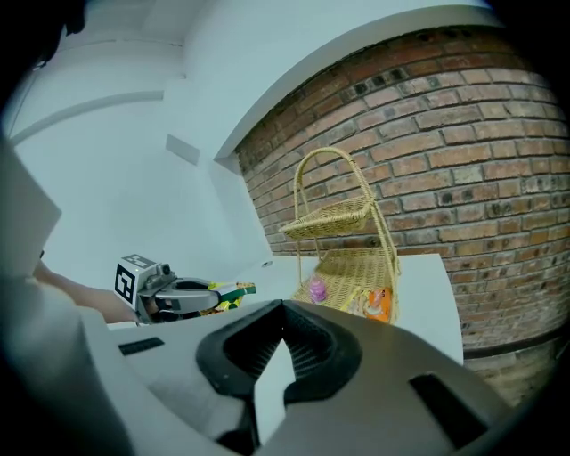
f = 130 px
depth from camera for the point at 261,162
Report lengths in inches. Somewhere near 25.8 inches.
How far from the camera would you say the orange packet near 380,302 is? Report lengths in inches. Depth: 7.6 inches.
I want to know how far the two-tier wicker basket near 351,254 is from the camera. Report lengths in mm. 407 millimetres, roughly.
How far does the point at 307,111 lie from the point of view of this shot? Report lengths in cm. Roughly 41.6 centimetres from the viewpoint.
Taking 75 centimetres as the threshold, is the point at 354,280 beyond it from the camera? no
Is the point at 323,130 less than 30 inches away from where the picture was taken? yes
